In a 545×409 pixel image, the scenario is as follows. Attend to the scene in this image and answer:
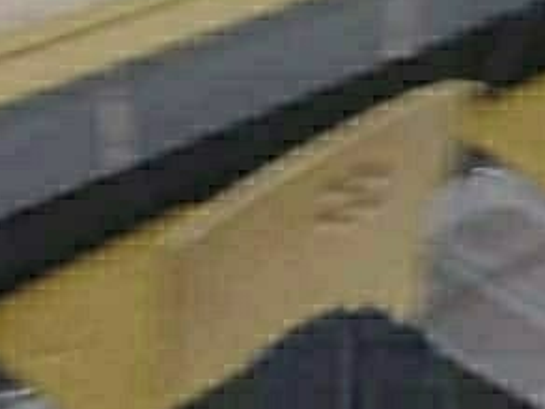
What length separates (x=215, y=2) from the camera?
1.575 meters

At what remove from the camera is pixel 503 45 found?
2.630 meters

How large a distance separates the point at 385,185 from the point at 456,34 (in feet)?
4.751

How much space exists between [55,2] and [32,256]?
681 millimetres

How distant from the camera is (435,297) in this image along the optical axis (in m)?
2.062

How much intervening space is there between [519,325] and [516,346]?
2.18 inches

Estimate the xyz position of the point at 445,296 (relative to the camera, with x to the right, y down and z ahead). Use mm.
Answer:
(288, 153, 2061)

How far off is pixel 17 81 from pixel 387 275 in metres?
0.502

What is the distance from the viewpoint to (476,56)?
2.594 m

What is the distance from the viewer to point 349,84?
7.796 feet

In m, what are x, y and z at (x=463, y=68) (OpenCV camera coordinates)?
(0.395, -0.282, 2.570)

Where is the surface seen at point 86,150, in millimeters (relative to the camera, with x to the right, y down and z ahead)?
(-301, -87, 2065)

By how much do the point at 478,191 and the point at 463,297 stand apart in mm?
337

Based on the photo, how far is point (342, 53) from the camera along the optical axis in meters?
2.337

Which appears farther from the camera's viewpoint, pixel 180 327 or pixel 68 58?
pixel 68 58

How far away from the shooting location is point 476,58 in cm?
259.3

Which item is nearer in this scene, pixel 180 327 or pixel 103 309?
pixel 180 327

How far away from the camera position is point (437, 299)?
2053 mm

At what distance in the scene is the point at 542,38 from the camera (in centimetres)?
270.4

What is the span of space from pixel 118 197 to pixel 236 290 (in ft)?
3.667
